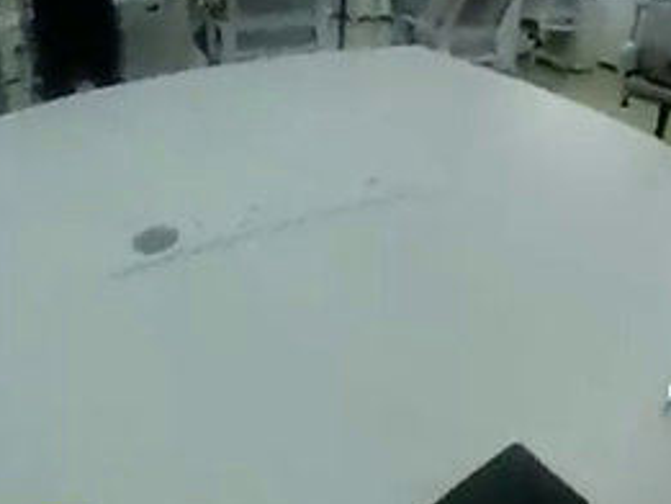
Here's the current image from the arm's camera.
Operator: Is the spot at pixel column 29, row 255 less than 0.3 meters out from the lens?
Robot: nope
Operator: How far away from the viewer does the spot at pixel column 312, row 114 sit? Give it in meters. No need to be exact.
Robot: 0.69 meters
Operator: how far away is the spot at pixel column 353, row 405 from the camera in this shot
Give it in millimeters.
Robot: 282 millimeters
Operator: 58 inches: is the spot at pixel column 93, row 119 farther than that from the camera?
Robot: nope
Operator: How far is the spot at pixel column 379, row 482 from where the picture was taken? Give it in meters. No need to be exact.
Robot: 0.24 meters
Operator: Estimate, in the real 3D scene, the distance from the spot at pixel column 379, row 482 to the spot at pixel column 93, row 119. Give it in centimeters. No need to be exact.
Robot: 66 centimeters
